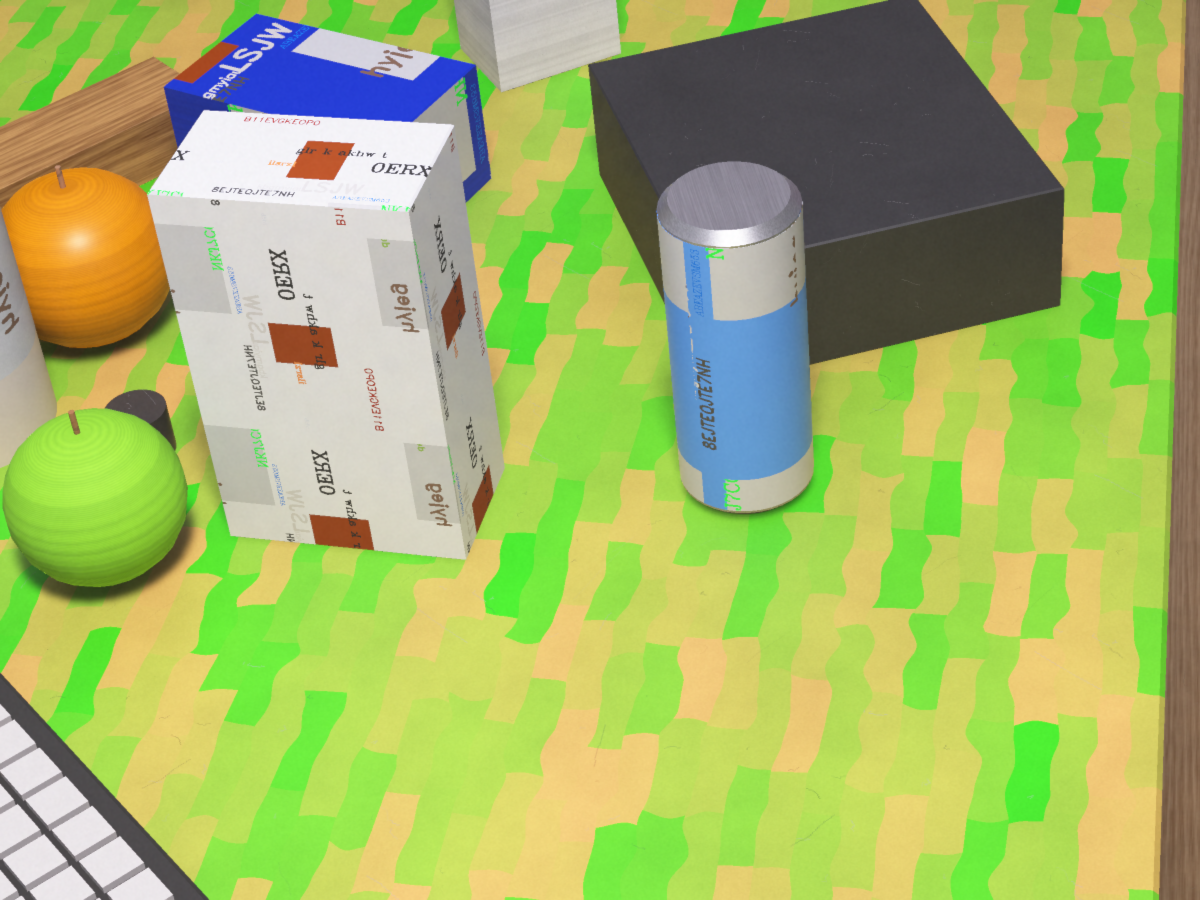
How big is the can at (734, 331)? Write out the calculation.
Actual span ≈ 13.9 cm
Edge pixels: (727, 162), (743, 513)
Apparent span = √((743 - 727)² + (513 - 162)²) = 351 px
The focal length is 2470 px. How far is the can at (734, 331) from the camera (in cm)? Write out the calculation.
Distance = focal length · actual span / apparent span = 2470 · 13.9 / 351 = 97.8 cm
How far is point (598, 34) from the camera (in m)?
1.23
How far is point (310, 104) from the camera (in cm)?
111.0
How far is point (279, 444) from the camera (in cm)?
94.1
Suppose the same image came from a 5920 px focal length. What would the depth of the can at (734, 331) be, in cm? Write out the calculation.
Distance = focal length · actual span / apparent span = 5920 · 13.9 / 351 = 234.4 cm
